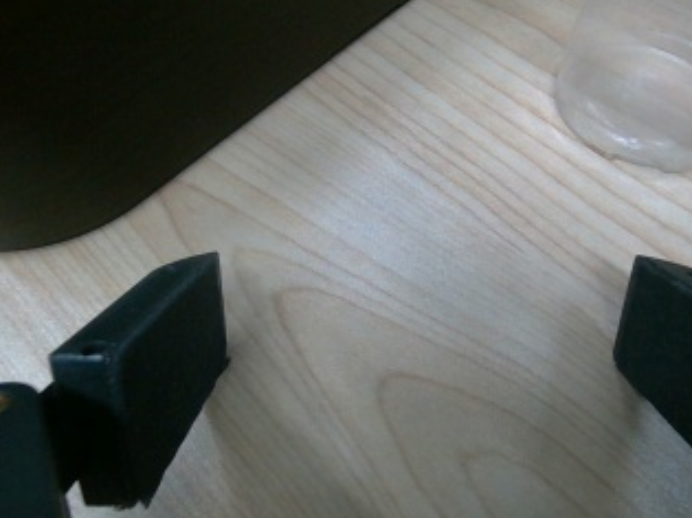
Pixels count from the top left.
Please determine how far apart the spot at pixel (x=517, y=308) and the tray seen at (x=73, y=128) are. Measure in cm. Answer in a sentence. Answer: The spot at pixel (x=517, y=308) and the tray seen at (x=73, y=128) are 9.7 centimetres apart.
Please tell me the depth of the spot at pixel (x=266, y=453) as seen from the camera. Measure in cm. Answer in a sentence. Answer: The distance between the lens and the spot at pixel (x=266, y=453) is 9.2 centimetres.
Which is at a greater distance from the camera, the spot at pixel (x=493, y=23) or the tray seen at (x=73, y=128)? Answer in a sentence. Answer: Of the spot at pixel (x=493, y=23) and the tray seen at (x=73, y=128), the one farther from the camera is the spot at pixel (x=493, y=23).
